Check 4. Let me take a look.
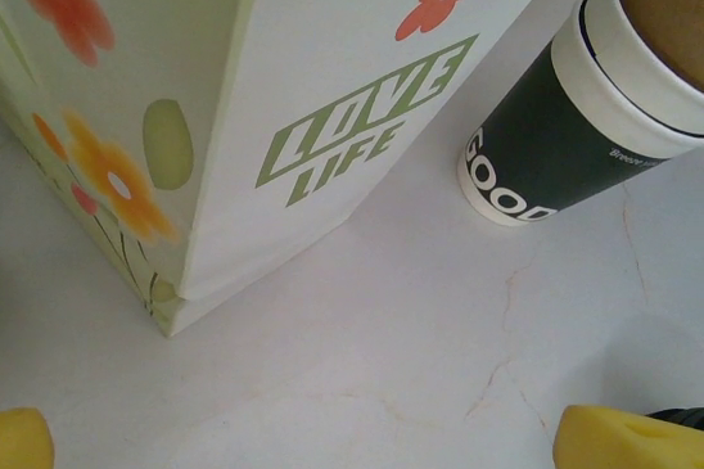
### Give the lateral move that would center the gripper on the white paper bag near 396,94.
right 2.5 cm

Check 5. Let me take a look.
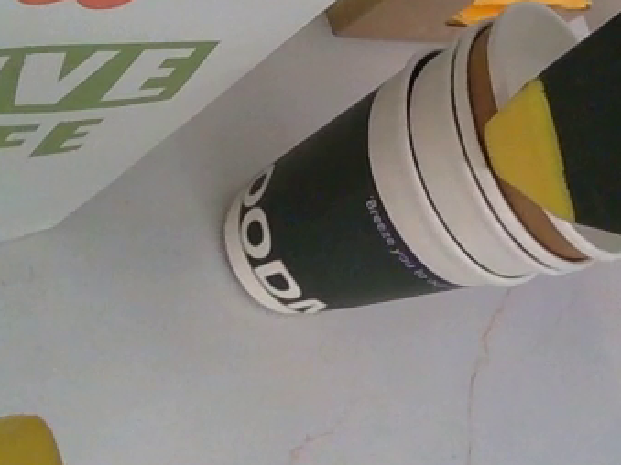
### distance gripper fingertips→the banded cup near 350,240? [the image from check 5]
14.4 cm

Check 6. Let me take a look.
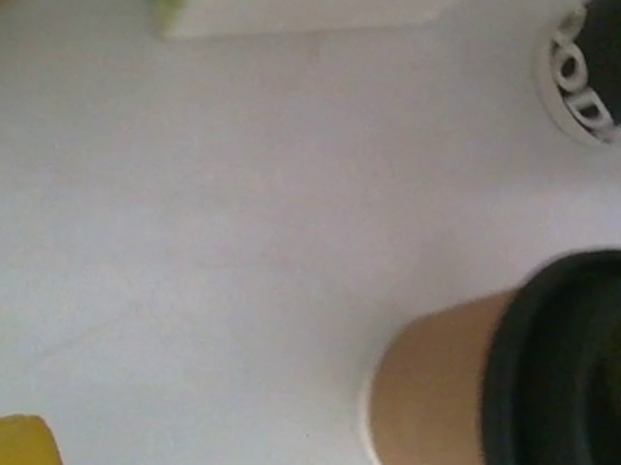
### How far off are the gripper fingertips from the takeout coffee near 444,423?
10.7 cm

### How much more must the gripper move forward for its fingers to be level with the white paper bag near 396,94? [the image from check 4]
6.7 cm

